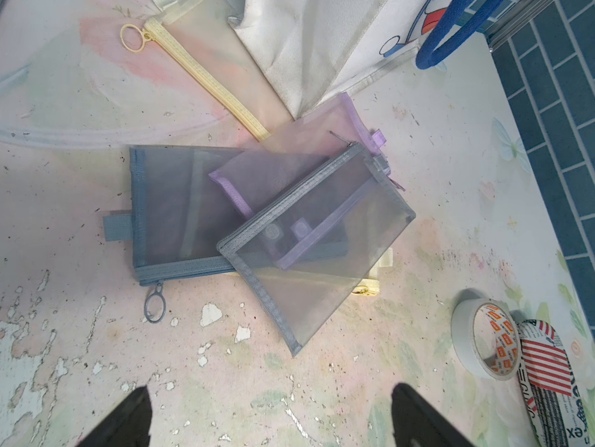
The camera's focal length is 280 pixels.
From the camera's view, to reach the grey pouch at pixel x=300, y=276, which way must the tape roll travel horizontally?

left

Does the grey pouch measure over 3 inches across?

yes

